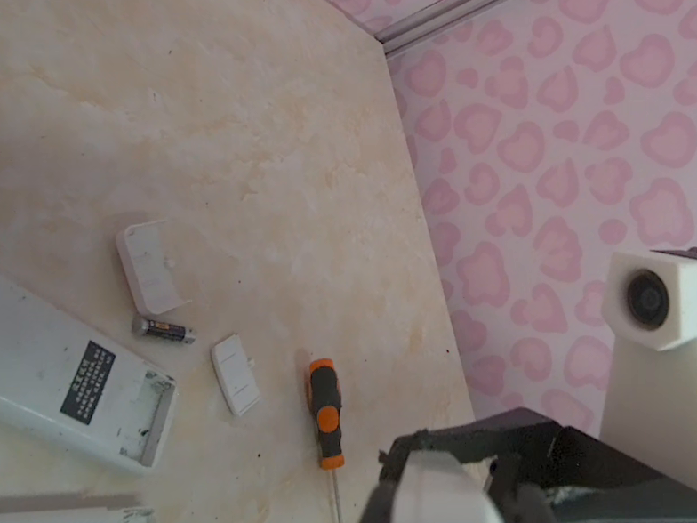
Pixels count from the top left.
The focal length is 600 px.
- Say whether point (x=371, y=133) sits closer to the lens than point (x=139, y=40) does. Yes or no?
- no
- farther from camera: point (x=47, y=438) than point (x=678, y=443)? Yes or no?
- yes
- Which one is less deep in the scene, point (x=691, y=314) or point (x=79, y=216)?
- point (x=691, y=314)
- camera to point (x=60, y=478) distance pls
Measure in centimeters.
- 34.4 cm
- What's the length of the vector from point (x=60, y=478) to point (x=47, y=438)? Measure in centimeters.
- 2.4 cm
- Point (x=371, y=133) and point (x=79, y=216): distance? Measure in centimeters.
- 44.0 cm
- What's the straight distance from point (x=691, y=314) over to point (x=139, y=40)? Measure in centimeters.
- 42.0 cm
